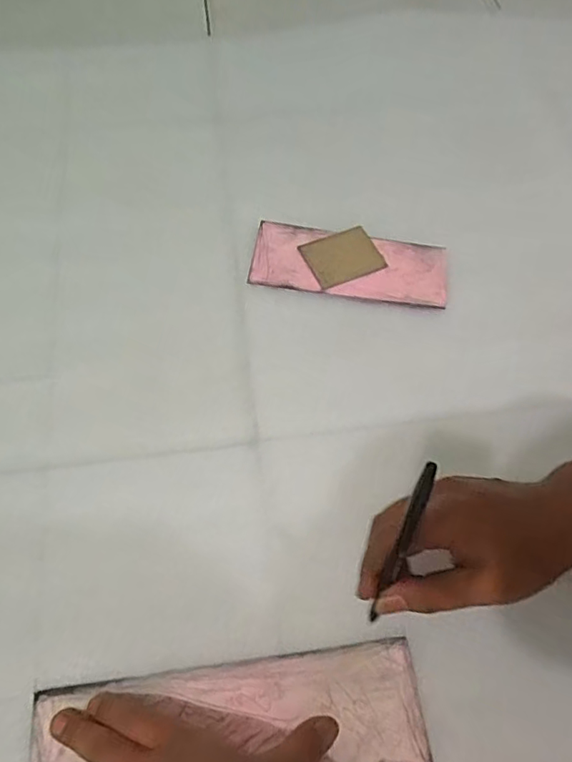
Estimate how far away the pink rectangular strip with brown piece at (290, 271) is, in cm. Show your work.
Endpoints: (252, 252), (448, 281)
Physical size ≈ 19.0 cm
Size in pixels = √((448 - 252)² + (281 - 252)²) = 198 px
Focal length ≈ 550 px
Distance = focal length × physical size / size in pixels = 550 × 19.0 / 198 = 52.8 cm
